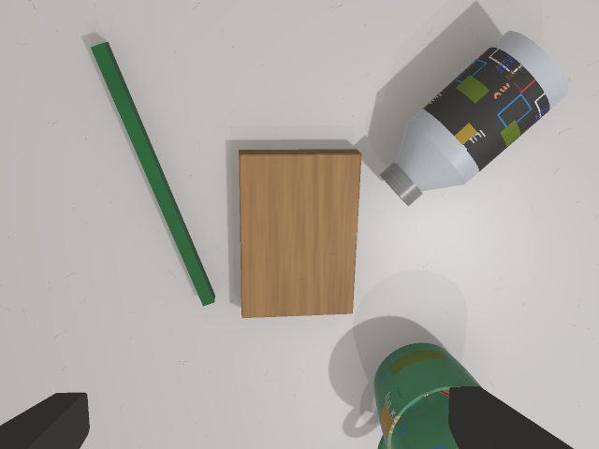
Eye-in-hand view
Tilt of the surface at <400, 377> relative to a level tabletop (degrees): 85
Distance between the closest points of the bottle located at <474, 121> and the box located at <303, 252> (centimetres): 1.3
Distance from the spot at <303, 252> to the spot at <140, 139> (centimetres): 13.9
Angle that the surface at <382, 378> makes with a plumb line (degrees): 8
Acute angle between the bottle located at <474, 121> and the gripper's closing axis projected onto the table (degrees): 42
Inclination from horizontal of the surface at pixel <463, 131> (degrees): 20
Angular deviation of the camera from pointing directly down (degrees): 20
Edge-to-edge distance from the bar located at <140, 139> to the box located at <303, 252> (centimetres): 2.0
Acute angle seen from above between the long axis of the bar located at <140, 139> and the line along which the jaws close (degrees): 73
